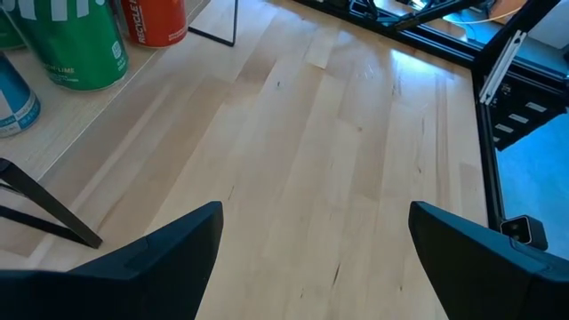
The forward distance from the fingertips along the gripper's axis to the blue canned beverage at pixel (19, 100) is 11.5 cm.
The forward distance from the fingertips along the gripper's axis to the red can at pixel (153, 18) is 19.2 cm.
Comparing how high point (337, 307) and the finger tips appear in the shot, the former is lower.
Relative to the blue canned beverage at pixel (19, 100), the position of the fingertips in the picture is lower.
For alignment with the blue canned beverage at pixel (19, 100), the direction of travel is left.
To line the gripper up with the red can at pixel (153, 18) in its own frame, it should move 13.3 cm left and 9.1 cm up.
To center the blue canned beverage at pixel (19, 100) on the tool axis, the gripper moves 20.8 cm left and 2.7 cm up.
